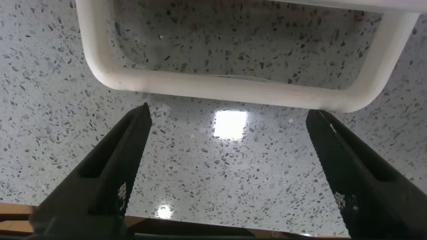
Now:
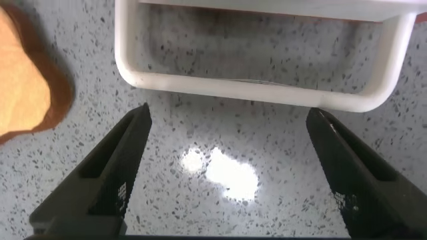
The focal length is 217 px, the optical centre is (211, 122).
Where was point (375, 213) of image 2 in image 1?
on the gripper
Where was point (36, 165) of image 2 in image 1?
out of view
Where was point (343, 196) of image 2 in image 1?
on the gripper
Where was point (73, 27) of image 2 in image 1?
out of view
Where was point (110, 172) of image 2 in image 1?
on the gripper
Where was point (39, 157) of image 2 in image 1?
out of view
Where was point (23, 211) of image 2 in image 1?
out of view
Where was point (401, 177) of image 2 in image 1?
on the gripper
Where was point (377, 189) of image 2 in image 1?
on the gripper
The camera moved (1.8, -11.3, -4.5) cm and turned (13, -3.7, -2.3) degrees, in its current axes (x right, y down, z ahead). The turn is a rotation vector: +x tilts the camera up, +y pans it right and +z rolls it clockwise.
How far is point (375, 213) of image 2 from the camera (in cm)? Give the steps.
Same point in image 1: it moves with the camera, so can't triangulate
Estimated depth: about 6.9 cm
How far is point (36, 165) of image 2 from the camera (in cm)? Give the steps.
Same point in image 1: out of view, so can't triangulate
Estimated depth: about 18.7 cm
